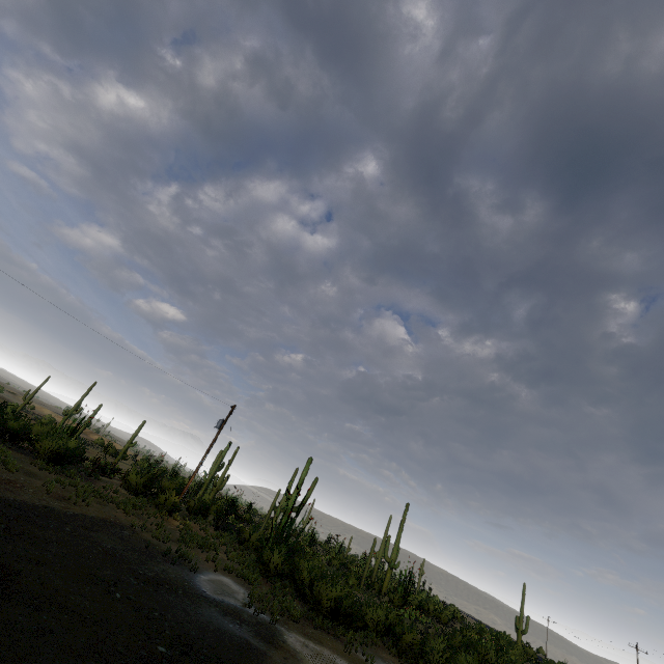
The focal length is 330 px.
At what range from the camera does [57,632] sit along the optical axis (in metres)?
5.37

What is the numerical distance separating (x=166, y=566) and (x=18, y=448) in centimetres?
1396

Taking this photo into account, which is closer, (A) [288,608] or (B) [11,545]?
(B) [11,545]

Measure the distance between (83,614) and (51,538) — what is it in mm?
3823

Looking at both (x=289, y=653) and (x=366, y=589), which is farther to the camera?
(x=366, y=589)

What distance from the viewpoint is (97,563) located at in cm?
886

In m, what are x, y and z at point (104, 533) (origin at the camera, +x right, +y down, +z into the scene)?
(-8.19, 7.26, 11.95)

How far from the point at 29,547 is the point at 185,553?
299 inches

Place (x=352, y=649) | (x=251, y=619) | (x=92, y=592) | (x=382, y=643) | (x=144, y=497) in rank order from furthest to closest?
(x=144, y=497)
(x=382, y=643)
(x=352, y=649)
(x=251, y=619)
(x=92, y=592)

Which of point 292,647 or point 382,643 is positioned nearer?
point 292,647

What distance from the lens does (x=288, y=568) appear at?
1842 cm

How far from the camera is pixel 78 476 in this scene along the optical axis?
1820 cm

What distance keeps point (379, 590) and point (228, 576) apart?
98.6ft

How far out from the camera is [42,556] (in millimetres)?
7684

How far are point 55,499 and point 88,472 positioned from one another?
9.28 metres

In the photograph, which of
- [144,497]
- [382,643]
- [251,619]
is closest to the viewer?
[251,619]

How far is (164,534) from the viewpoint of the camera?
15.4m

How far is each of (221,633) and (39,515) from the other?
689cm

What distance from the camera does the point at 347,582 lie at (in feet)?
108

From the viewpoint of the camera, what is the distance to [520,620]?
132 feet

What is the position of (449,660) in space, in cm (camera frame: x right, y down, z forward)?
(586, 1633, 1652)

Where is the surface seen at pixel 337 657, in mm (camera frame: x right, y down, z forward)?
(198, 11274, 11508)

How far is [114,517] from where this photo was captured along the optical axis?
1514 centimetres
